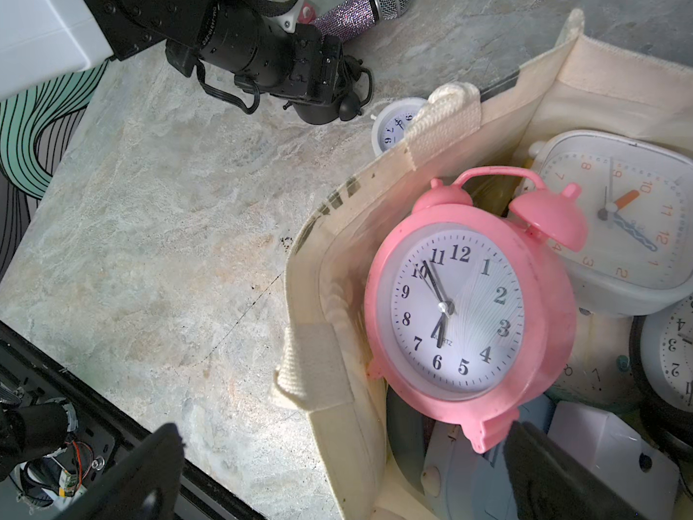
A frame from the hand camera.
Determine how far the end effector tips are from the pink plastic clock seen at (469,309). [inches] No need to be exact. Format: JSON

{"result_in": 4}

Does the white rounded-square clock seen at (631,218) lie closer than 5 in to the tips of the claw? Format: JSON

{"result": false}

